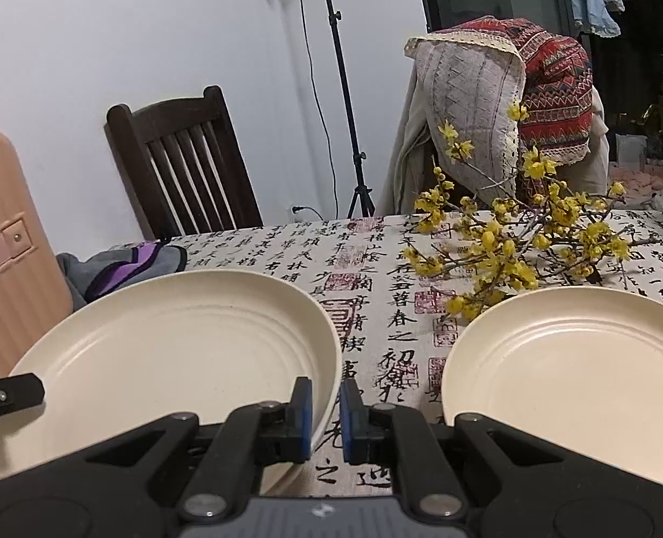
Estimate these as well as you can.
From the camera's point of view, which is nearer: pixel (88, 230) or pixel (234, 375)?
a) pixel (234, 375) b) pixel (88, 230)
Answer: a) pixel (234, 375)
depth from camera for pixel (632, 254)
a) 344mm b) 232mm c) 156mm
Answer: a) 344mm
Tell me which of pixel (436, 329) and pixel (628, 361) sits nearer to the lens.
a) pixel (628, 361) b) pixel (436, 329)
Answer: a) pixel (628, 361)
quick q: pixel (221, 22) under 2000mm from the cam?
a) No b) Yes
Answer: b) Yes
What's the range from the camera to pixel (349, 361)?
a) 282mm b) 166mm
Answer: a) 282mm
